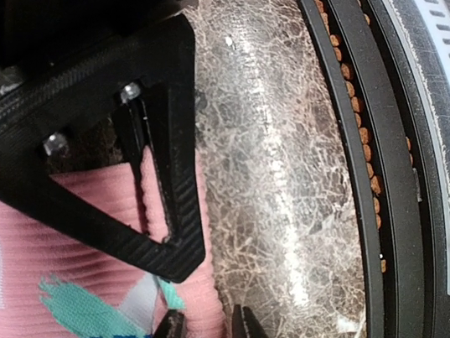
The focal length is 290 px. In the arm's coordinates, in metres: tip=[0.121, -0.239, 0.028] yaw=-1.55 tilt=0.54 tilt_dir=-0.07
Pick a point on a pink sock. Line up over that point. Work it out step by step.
Pink sock: at (30, 295)
Spot straight below the gripper: (208, 309)
Gap right in the image ≈ -0.074 m
Gap up in the image ≈ 0.003 m
Image right, in the arm's axes = (cos(yaw), sin(yaw)) = (cos(-1.55), sin(-1.55)) = (0.021, -1.000)
Image up, in the arm's axes = (-sin(yaw), cos(yaw)) = (1.000, 0.021)
Move = gap right × image right + gap up × image up = -0.074 × (0.021, -1.000) + 0.003 × (1.000, 0.021) = (0.001, 0.074) m
Target = tip + move = (0.121, -0.239) + (0.001, 0.074) = (0.122, -0.165) m
Distance to move = √(0.001² + 0.074²) = 0.074 m
Lined up before moving (within 0.02 m)? 0.074 ≥ 0.02, so no
